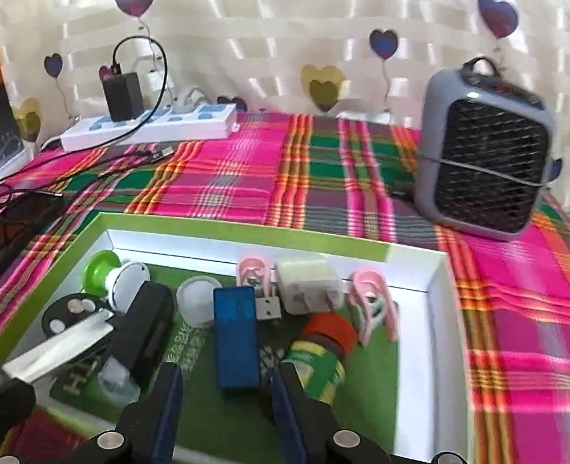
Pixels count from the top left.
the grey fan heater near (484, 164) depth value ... 23.6 cm.
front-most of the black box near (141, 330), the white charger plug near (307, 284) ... The black box.
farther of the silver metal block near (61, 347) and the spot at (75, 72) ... The spot at (75, 72).
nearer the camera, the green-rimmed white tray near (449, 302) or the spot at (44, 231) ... The green-rimmed white tray near (449, 302).
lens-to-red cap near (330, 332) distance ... 16.0 cm.
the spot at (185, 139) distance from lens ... 42.7 cm.
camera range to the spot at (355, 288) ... 20.0 cm.
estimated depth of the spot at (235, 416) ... 15.1 cm.
